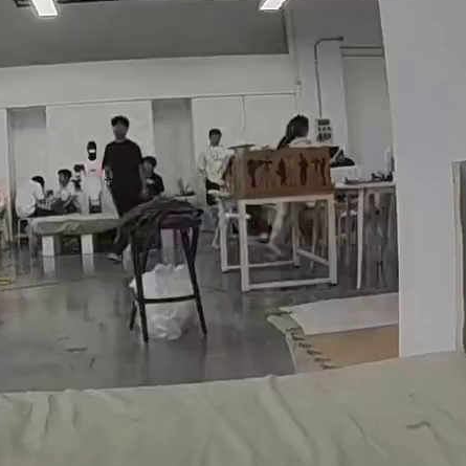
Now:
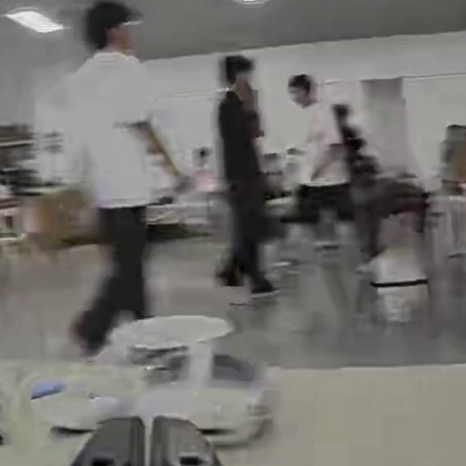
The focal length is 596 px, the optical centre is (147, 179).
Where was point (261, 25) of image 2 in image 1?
[54, 41]
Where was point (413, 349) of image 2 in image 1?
[178, 364]
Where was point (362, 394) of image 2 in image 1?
[71, 419]
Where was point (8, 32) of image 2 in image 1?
out of view
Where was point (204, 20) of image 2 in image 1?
out of view
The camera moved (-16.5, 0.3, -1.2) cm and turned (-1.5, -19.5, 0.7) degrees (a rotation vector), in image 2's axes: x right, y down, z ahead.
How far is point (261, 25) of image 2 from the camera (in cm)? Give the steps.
Match in image 1: (54, 41)
Lens distortion: too large to triangulate
Depth ≈ 754.7 cm
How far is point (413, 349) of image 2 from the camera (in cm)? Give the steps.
Match in image 1: (178, 364)
Lens distortion: too large to triangulate
Depth ≈ 260.2 cm
